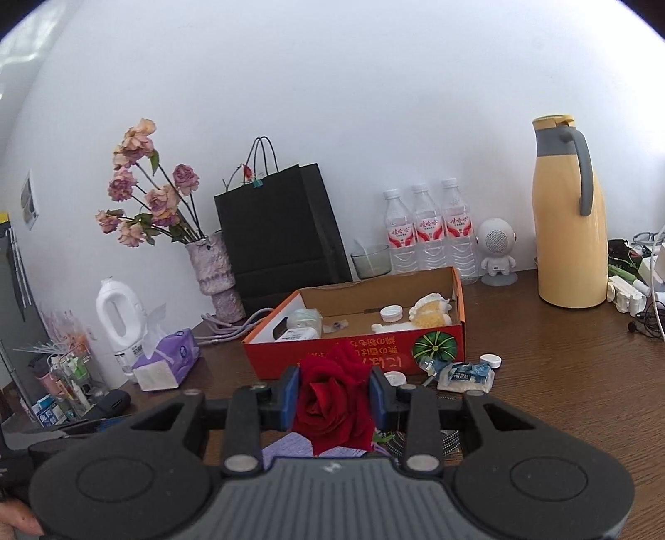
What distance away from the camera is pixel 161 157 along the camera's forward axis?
0.782 meters

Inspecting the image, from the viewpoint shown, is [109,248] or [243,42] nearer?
[243,42]

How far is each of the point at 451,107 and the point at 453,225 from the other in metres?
0.260

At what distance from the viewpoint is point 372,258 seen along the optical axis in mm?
641

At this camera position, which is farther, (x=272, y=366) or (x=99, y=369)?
(x=99, y=369)

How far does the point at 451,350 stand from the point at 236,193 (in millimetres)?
558

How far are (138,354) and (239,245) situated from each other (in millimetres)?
343

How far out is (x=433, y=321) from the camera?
1.312 feet

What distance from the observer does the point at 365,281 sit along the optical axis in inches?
23.76

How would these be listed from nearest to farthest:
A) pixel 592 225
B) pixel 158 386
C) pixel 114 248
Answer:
pixel 592 225
pixel 158 386
pixel 114 248

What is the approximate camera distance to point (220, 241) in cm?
73.6

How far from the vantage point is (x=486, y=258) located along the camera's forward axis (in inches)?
23.46

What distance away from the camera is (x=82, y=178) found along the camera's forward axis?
3.106 ft

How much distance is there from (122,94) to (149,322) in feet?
2.974

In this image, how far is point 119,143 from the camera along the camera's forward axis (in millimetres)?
815

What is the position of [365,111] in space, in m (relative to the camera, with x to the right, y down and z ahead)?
(0.068, -0.410, 0.586)

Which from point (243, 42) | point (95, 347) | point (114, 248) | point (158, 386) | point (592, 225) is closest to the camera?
point (592, 225)

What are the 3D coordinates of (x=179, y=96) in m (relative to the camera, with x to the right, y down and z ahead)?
(-0.458, -0.599, 0.685)

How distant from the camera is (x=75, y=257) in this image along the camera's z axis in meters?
1.163

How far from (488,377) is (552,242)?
264mm

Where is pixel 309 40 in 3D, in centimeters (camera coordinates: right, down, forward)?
(-5.9, -61.0, 53.8)

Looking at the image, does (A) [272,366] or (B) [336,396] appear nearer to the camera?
(B) [336,396]

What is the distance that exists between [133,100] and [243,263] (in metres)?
0.764
